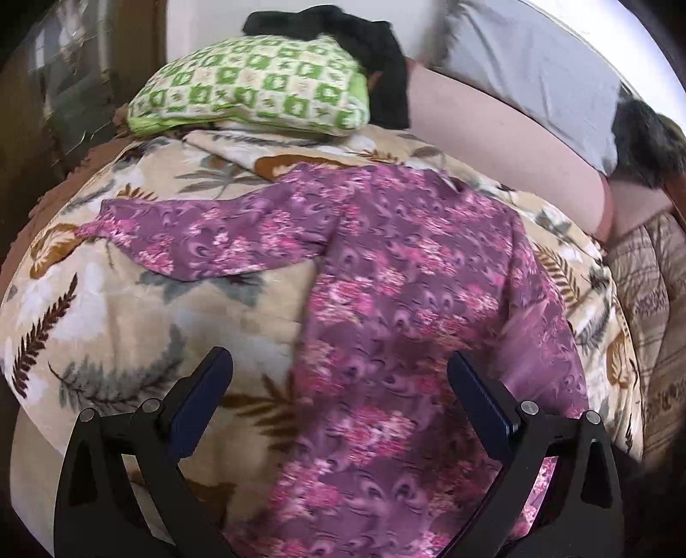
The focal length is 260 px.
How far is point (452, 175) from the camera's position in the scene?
0.494 m

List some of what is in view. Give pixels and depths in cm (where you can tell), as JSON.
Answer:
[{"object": "green checked pillow", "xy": [257, 95], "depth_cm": 35.5}, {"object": "leaf-patterned blanket", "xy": [129, 326], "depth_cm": 19.6}, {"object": "black garment", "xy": [365, 43]}, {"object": "pink bolster", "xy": [515, 142], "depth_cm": 44.4}, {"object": "striped quilt", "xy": [652, 301]}]

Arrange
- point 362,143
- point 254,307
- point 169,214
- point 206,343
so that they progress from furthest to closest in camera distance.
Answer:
point 362,143 → point 169,214 → point 254,307 → point 206,343

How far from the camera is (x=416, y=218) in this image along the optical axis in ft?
1.183

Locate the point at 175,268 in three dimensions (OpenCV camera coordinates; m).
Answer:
(-0.169, -0.014, 0.234)

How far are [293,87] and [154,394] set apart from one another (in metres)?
0.470

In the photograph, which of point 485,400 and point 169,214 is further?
point 169,214

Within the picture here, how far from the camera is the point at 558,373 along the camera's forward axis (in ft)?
0.769

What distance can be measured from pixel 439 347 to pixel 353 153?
1.290ft

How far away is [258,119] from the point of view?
1.301ft

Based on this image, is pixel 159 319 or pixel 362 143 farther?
pixel 362 143

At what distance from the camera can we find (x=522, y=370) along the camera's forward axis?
216 mm

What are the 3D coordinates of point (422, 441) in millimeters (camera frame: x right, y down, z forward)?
(69, 133, 185)

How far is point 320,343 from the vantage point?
204mm

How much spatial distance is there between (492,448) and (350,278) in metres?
0.197

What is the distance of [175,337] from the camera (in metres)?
0.199

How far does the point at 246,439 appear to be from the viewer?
174 mm
